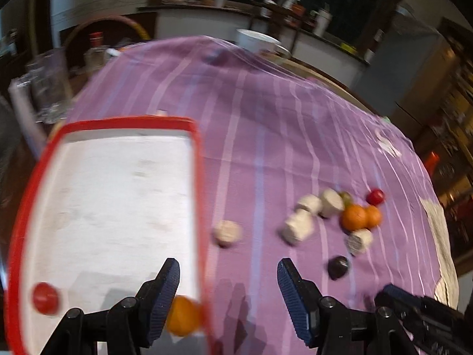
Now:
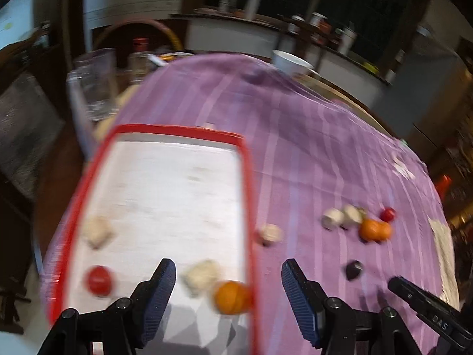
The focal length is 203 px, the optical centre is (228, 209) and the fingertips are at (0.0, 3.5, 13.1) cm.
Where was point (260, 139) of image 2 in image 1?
[219, 122]
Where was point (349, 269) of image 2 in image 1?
[332, 266]
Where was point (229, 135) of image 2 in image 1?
[179, 120]
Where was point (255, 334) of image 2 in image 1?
out of view
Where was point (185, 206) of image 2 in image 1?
[129, 208]
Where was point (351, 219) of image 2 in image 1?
[331, 205]
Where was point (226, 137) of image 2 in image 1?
[176, 123]
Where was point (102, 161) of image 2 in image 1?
[47, 166]
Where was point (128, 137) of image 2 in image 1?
[74, 137]
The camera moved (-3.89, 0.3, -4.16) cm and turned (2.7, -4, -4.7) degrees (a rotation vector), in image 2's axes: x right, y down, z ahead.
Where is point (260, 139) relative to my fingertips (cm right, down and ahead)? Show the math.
Same point in image 1: (219, 122)
Lens distortion: too large to triangulate
Depth by eye ~ 33.1 cm
Right of the camera ~ 5.4 cm
Down from the camera ~ -11.9 cm
From the fingertips = (right, down, depth) - fingertips = (5.4, -11.9, 33.1) - (0.0, 3.5, 13.1) = (5.4, -15.4, 20.0) cm
Would closing now pinch that exact spot? no
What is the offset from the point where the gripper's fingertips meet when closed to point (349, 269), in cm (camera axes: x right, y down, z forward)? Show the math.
Same point in image 1: (332, 266)
Lens distortion: too large to triangulate
Depth by eye ~ 22.8 cm
Right of the camera ~ 16.1 cm
Down from the camera ~ 8.0 cm
From the fingertips = (right, down, depth) - fingertips = (16.1, 8.0, 22.8) - (0.0, 3.5, 13.1) = (16.1, 4.5, 9.7) cm
Would closing now pinch that exact spot? no
